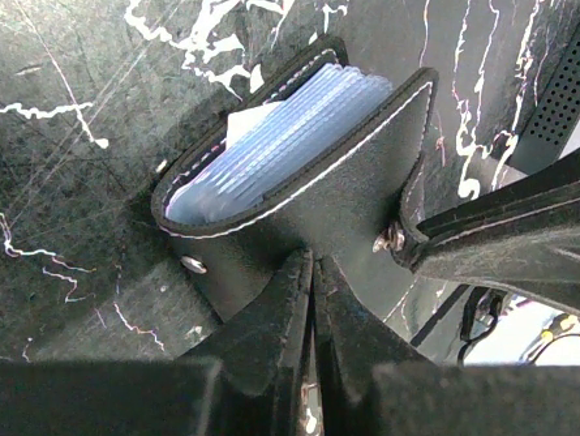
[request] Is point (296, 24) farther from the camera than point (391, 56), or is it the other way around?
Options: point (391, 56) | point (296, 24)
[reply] point (391, 56)
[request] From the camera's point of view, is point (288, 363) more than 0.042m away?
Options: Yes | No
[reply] Yes
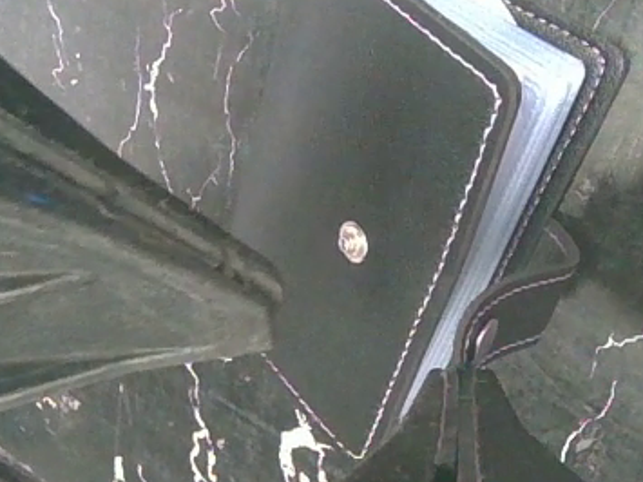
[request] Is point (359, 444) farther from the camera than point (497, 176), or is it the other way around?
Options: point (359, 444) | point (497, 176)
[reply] point (359, 444)
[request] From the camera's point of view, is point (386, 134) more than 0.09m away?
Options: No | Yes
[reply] Yes
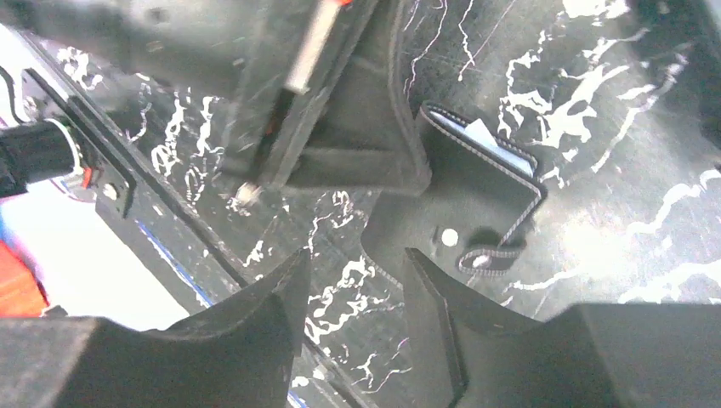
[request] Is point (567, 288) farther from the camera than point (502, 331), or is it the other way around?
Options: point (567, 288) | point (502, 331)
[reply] point (567, 288)
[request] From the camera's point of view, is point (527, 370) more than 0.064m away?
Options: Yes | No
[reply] No
